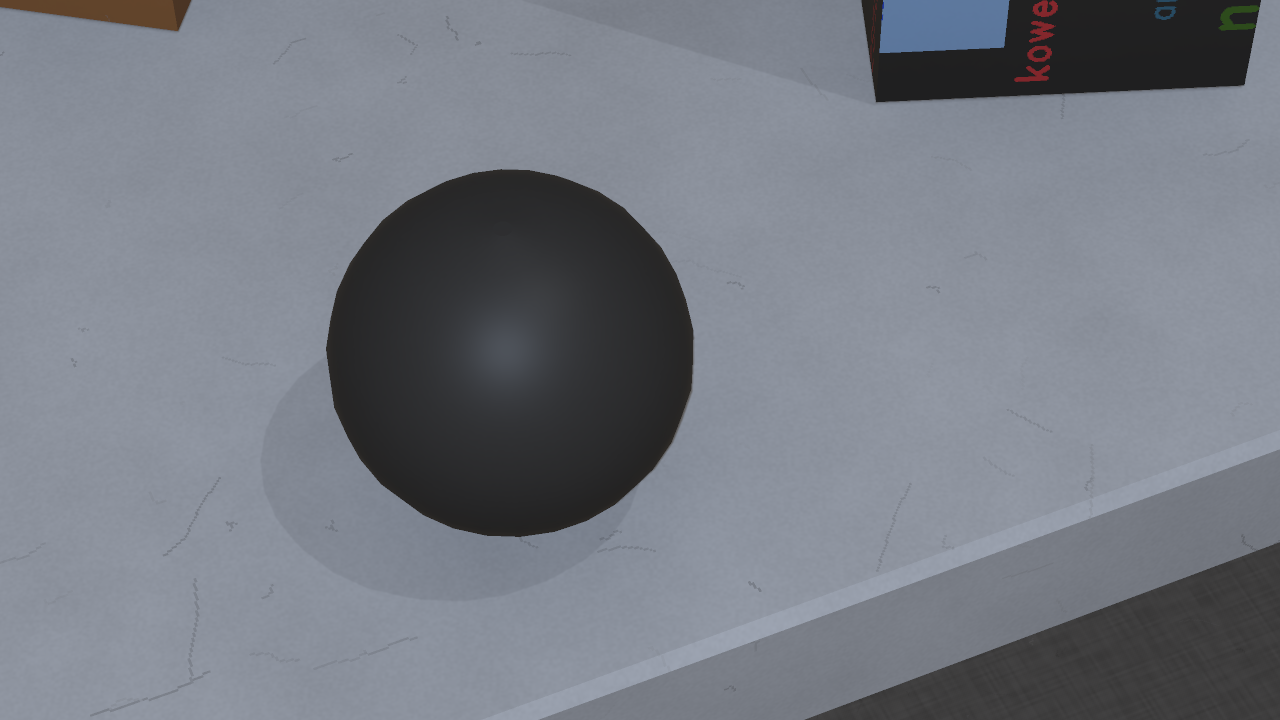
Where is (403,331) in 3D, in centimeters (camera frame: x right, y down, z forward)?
(-3.2, -0.4, 42.2)

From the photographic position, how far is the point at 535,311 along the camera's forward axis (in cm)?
41.9

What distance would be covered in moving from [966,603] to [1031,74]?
0.319 ft

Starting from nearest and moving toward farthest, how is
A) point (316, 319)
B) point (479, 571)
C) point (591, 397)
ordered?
point (591, 397)
point (479, 571)
point (316, 319)

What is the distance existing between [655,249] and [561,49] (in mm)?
95

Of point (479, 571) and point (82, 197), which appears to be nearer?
point (479, 571)

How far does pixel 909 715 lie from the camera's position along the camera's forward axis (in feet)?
5.06

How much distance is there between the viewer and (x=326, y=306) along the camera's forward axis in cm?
48.6

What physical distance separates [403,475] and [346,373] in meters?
0.02

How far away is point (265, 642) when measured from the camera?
1.458ft

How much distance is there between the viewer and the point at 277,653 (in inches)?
17.45

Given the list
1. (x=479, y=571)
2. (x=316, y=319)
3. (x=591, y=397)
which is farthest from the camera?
(x=316, y=319)

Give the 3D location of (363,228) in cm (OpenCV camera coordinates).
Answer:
(-4.5, -2.1, 49.7)

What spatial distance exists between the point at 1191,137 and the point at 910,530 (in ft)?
0.31

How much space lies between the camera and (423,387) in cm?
42.1

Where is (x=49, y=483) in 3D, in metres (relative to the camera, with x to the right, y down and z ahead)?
(-0.089, 0.019, 0.464)

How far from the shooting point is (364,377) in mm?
427

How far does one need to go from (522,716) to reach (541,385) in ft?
0.17

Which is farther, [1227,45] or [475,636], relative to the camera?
[1227,45]

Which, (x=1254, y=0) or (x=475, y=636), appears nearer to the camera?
(x=475, y=636)

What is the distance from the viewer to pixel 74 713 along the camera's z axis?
43.7cm

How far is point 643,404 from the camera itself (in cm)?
42.8
